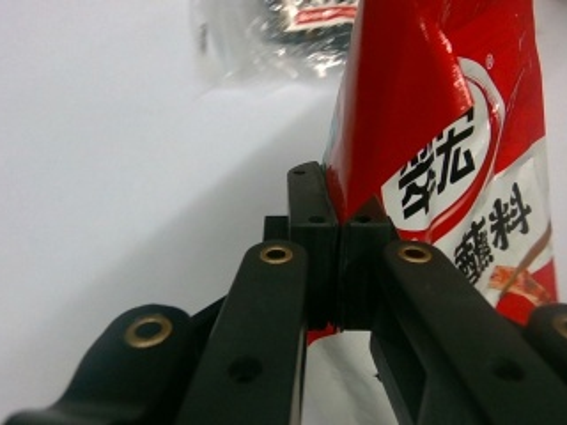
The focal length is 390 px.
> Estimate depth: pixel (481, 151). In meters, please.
0.128 m.
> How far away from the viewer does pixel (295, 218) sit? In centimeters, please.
8.9 cm.
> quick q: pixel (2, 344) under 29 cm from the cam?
Yes.
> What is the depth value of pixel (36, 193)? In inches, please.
9.2 in.
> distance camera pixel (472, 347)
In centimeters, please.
5.4 cm.
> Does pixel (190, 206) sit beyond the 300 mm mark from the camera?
No.
